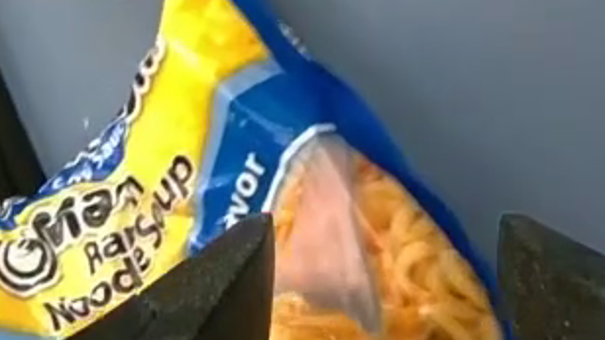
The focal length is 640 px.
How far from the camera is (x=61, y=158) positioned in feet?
0.676

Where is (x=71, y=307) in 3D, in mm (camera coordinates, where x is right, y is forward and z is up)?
(-52, 148, -31)

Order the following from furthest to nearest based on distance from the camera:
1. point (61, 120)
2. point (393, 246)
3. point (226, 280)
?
point (61, 120), point (393, 246), point (226, 280)

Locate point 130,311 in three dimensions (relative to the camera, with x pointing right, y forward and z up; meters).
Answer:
(-0.019, 0.072, -0.016)

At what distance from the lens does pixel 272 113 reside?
121 mm

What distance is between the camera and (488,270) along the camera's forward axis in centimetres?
12.8

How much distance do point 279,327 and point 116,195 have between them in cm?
5.0

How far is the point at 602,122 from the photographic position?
0.381 ft

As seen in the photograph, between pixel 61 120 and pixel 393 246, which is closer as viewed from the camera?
pixel 393 246

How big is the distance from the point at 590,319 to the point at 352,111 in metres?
0.059

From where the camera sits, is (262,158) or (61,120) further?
(61,120)

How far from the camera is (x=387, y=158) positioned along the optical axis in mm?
119

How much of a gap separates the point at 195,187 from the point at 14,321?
0.059m

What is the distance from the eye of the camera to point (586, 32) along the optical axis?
0.114m

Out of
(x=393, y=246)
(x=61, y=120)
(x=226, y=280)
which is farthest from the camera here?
(x=61, y=120)

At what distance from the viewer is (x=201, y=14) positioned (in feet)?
0.425

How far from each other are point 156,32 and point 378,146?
0.082 metres

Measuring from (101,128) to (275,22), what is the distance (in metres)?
0.085

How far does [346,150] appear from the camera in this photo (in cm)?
11.7

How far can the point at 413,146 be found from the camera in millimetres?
138

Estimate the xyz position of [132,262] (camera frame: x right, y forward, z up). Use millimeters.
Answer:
(-37, 141, -20)
